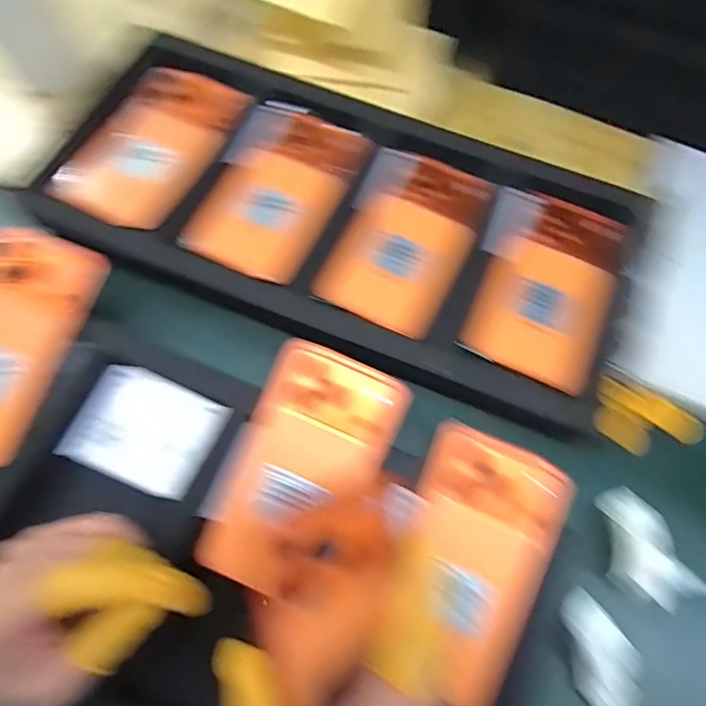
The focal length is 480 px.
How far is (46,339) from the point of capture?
0.359 metres

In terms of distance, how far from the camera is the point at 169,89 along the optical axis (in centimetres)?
46.3

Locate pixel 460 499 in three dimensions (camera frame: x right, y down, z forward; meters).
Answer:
(0.072, 0.097, 0.315)

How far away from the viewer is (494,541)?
30.9 cm

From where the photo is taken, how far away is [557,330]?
1.177 feet

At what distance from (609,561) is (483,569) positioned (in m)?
0.100

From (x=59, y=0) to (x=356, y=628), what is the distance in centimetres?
86.4

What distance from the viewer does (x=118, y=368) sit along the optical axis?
0.373 m

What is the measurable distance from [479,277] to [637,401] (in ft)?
0.512

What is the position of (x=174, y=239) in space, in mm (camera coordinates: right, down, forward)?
(-144, -92, 393)

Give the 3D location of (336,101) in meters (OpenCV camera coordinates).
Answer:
(-0.015, -0.228, 0.438)

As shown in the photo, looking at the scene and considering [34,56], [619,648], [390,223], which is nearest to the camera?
[619,648]

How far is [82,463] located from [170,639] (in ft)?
0.448

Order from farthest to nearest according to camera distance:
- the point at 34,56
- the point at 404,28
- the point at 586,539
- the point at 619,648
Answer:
the point at 34,56 → the point at 404,28 → the point at 586,539 → the point at 619,648

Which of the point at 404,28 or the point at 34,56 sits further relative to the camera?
the point at 34,56

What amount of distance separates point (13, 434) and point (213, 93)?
1.143 feet

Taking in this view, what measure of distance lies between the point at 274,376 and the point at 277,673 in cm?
17.3

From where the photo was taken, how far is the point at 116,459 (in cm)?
35.0

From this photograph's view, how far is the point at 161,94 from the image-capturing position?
45.7 centimetres

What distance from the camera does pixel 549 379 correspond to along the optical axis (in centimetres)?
34.3

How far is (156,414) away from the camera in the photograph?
14.21 inches

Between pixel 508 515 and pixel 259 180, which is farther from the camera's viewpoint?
pixel 259 180

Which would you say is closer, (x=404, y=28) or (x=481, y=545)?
(x=481, y=545)
